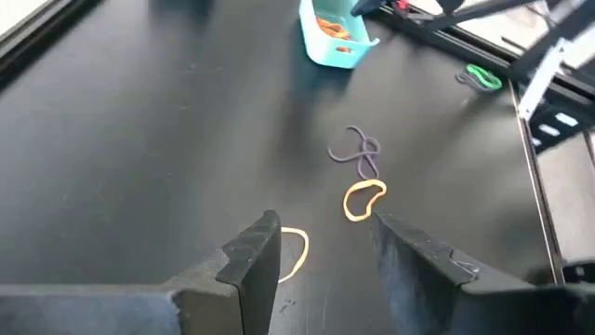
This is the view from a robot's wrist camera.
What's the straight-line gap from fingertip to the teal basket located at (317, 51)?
37.3 cm
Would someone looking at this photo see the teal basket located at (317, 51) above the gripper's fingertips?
yes
